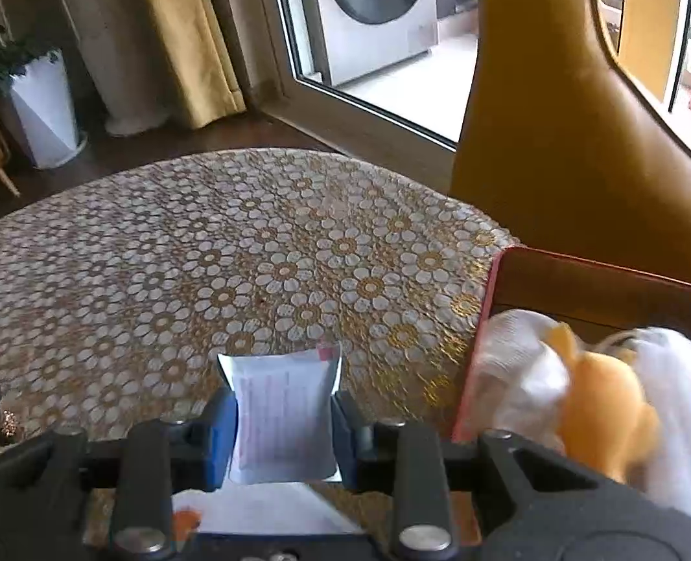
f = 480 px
Distance from camera: which is greater, pixel (x=569, y=221) or pixel (x=308, y=527)? Pixel (x=569, y=221).
Please report the distance between the lens and pixel (x=95, y=150). Give it in m. Round it. 1.49 metres.
Estimate, in the real 3D scene, the distance from pixel (x=500, y=84) to pixel (x=25, y=135). Give it in m. Round it. 1.49 metres.
Is pixel (x=500, y=84) at a shallower depth than pixel (x=25, y=135)? (Y/N) Y.
